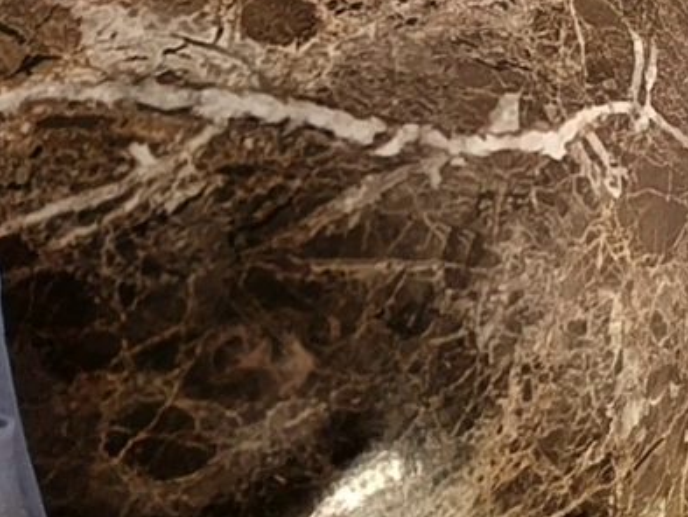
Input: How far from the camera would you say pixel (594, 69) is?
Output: The depth is 15.2 cm.
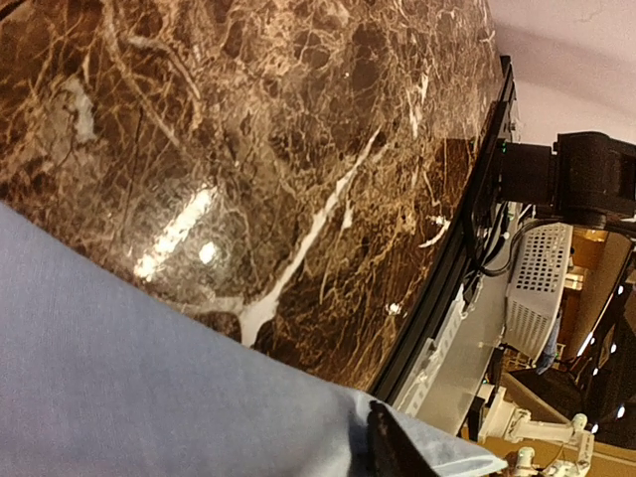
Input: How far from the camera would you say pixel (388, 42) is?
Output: The depth is 14.7 cm.
